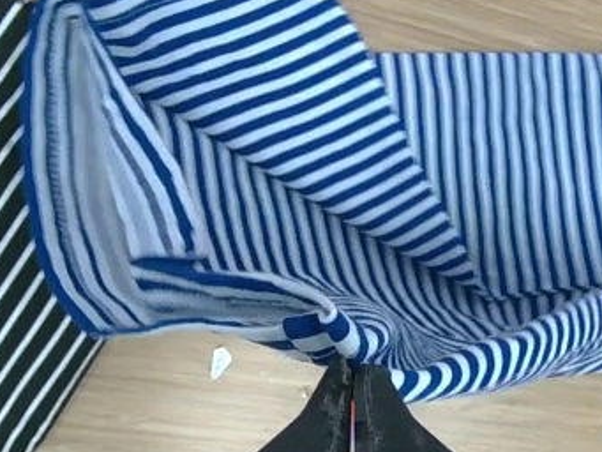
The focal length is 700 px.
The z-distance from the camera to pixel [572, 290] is 357 mm.
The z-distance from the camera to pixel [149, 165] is 313 mm.
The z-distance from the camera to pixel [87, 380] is 339 mm.
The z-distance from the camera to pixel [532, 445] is 375 mm.
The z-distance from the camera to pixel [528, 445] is 375 mm.
